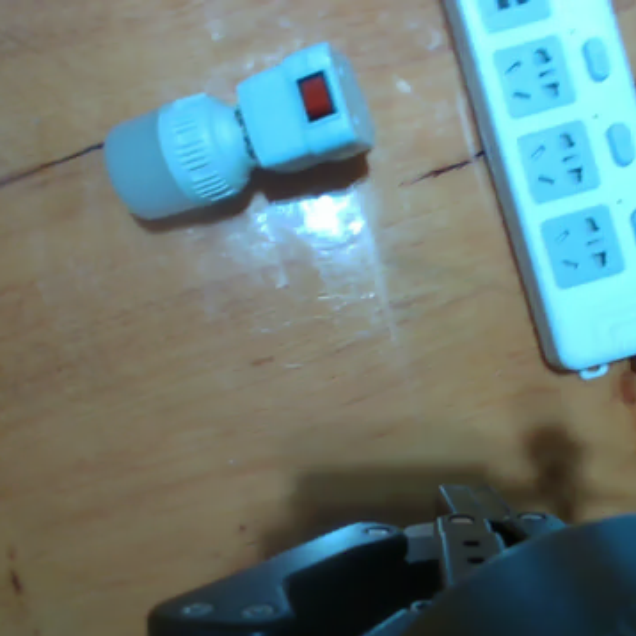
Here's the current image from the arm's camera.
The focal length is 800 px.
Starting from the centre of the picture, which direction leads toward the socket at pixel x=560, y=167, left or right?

right

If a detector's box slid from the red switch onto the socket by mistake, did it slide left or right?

right

